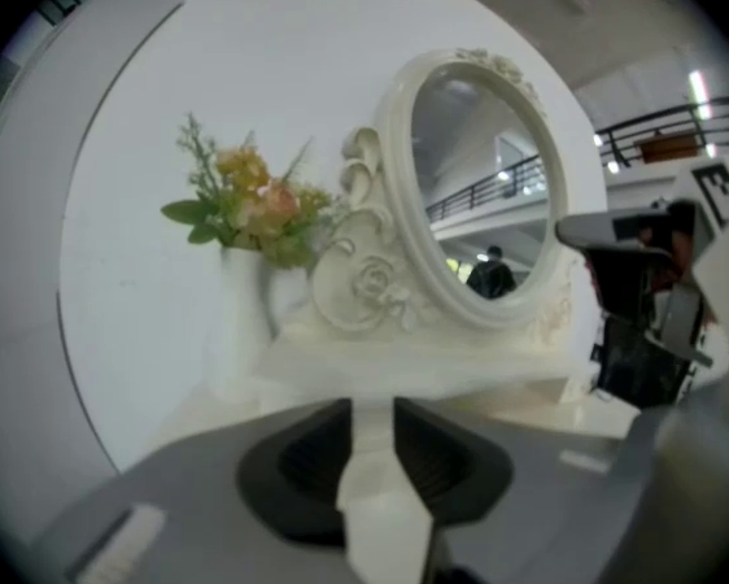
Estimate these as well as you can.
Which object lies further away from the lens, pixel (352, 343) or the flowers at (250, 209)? Pixel (352, 343).
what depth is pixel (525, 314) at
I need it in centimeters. 33.8 centimeters.
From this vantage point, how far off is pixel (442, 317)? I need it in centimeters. 30.6 centimeters.
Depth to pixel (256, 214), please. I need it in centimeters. 17.3 centimeters.
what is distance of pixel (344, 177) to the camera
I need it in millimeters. 263 millimeters.
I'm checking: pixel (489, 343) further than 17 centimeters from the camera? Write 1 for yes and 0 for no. 1
